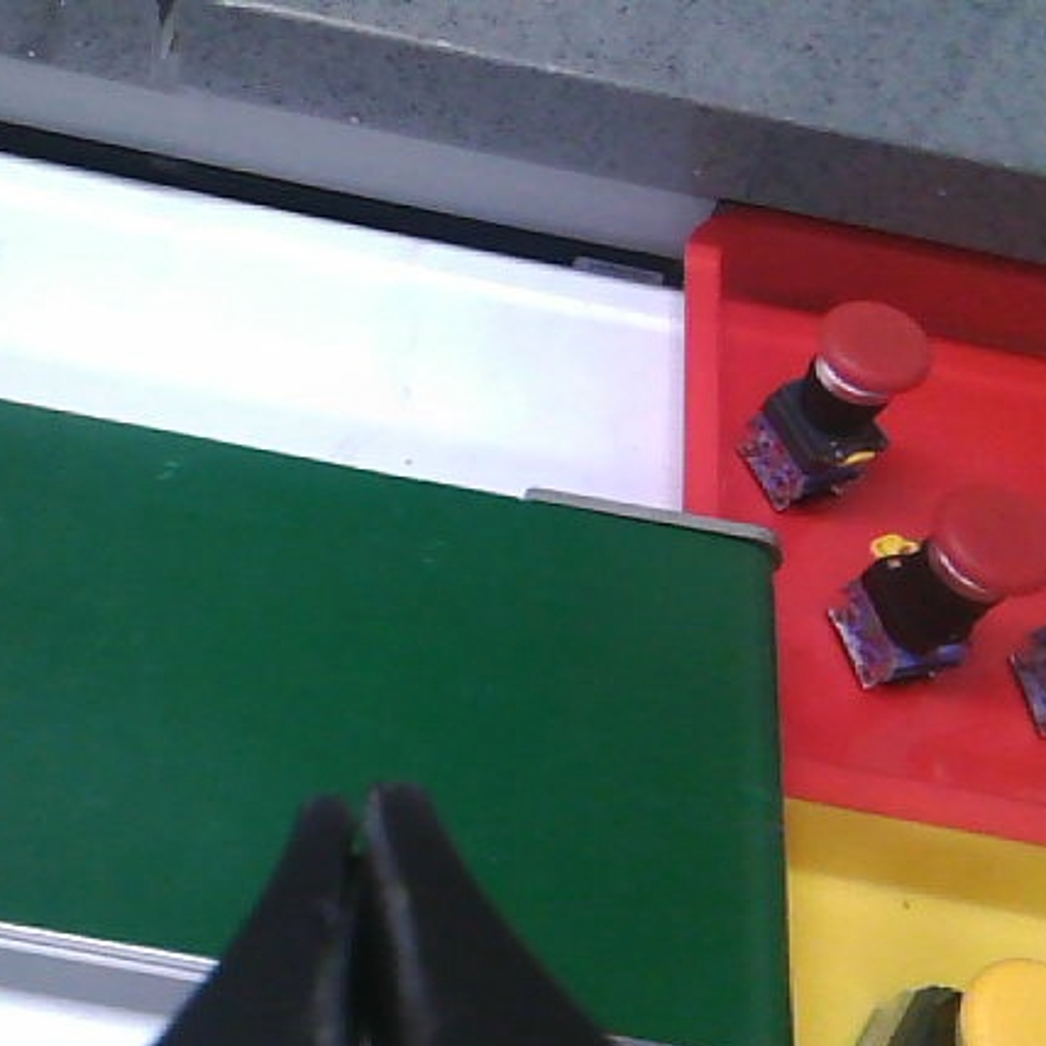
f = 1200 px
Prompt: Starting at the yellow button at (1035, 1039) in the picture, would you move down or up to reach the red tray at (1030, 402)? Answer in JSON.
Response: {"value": "up"}

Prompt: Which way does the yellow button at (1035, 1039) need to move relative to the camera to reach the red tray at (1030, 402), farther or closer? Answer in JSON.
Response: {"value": "farther"}

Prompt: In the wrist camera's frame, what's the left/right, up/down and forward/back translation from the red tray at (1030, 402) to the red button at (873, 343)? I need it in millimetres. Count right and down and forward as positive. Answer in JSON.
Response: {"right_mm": -106, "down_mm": -6, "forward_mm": -99}

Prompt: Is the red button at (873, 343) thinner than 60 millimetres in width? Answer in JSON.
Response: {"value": true}

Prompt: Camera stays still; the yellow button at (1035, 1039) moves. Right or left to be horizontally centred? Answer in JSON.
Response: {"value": "left"}

